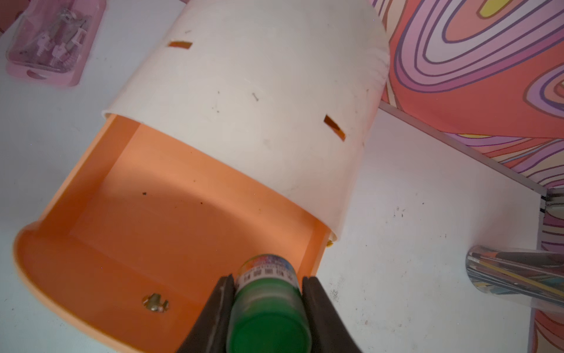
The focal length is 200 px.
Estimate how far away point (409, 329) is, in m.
0.352
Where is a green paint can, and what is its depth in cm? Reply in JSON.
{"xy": [268, 321], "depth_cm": 6.3}
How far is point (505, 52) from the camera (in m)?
0.300
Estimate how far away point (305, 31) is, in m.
0.143
